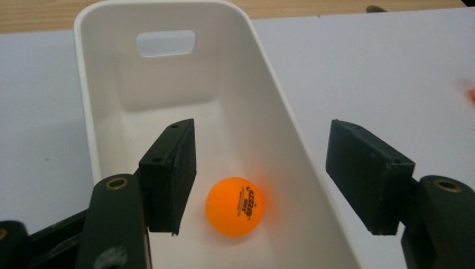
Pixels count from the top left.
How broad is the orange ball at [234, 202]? 4.0 cm
